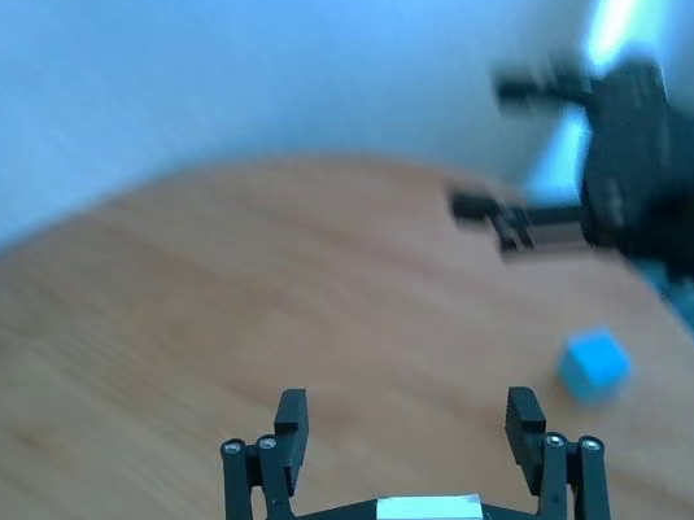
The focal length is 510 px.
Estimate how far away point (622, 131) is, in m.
0.214
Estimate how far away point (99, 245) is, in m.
0.447
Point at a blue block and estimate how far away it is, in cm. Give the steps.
Pixel: (593, 368)
Endpoints: (564, 384), (620, 346)
Size in pixels = √((620 − 564)² + (384 − 346)²) = 68 px
Real size ≈ 4.3 cm
Depth = focal length × real size ÷ size in pixels = 510 × 4.3 ÷ 68 = 32.2 cm
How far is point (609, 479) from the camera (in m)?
0.294
